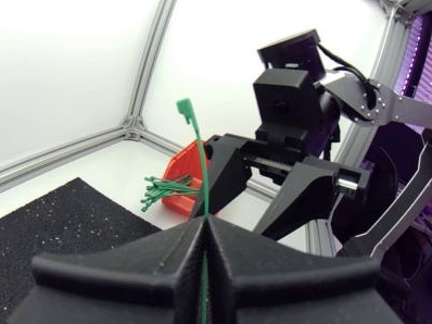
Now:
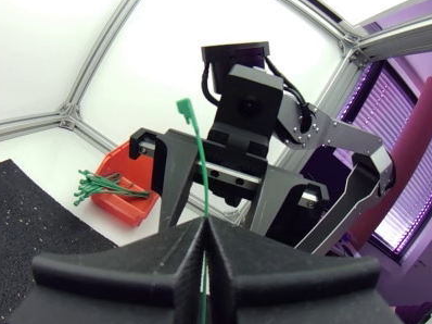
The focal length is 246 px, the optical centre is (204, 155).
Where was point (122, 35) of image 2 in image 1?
[167, 42]
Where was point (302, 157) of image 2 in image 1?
[368, 134]
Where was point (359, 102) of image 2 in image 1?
[420, 64]
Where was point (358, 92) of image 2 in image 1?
[417, 53]
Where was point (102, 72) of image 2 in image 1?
[157, 80]
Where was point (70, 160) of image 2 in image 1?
[138, 169]
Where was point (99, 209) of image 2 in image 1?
[171, 212]
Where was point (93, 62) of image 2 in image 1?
[146, 73]
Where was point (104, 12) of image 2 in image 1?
[143, 24]
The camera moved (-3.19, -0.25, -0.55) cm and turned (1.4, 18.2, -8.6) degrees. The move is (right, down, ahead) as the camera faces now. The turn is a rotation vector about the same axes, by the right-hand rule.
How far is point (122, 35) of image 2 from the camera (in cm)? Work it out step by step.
Same point in image 1: (167, 42)
Lens distortion: too large to triangulate
Depth ≈ 72.1 cm
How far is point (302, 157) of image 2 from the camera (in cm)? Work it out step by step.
Same point in image 1: (368, 134)
Lens distortion: too large to triangulate
Depth ≈ 74.5 cm
